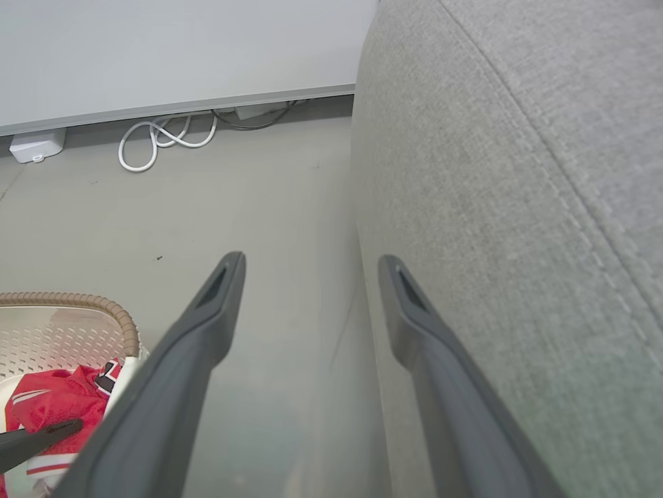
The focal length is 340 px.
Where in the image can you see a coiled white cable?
(166, 135)

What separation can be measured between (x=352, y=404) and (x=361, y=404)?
1.0cm

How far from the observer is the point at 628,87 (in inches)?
4.36

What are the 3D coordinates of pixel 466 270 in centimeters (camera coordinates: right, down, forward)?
(5.0, 0.8, 12.9)

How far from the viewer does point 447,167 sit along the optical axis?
0.497ft

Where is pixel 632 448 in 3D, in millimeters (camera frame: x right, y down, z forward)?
(67, 44, 75)

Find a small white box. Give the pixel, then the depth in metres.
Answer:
[36, 146], 0.635 metres

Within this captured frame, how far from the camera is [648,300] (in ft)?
0.269

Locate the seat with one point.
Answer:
[565,172]

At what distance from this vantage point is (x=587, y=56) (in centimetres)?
12.5

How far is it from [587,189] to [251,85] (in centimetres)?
62.0

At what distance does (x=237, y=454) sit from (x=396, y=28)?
16.43 inches

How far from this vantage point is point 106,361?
34.6 cm

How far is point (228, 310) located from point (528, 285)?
3.50 inches

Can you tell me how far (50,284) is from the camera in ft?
1.555

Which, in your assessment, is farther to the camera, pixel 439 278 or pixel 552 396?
pixel 439 278

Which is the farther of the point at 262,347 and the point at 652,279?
the point at 262,347

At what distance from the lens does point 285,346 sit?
42.0 cm

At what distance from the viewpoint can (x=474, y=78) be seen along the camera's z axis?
0.501 ft

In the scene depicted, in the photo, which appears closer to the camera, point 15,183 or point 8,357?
point 8,357
